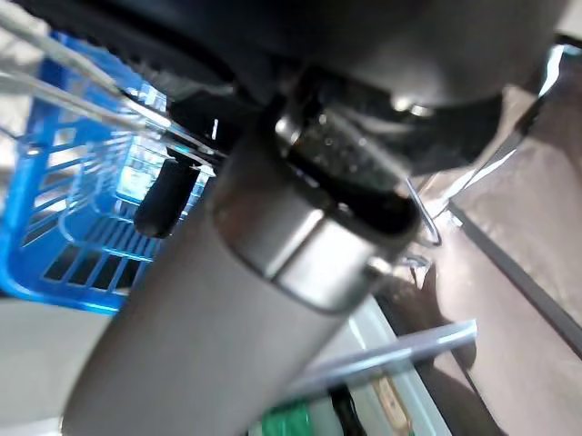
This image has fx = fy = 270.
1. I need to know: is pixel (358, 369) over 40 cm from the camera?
Yes.
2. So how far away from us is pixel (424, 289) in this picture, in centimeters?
108.6 cm.
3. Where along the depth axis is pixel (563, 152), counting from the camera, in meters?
0.748 m.
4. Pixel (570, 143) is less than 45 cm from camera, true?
No.
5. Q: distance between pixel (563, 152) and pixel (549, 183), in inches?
3.6 in.
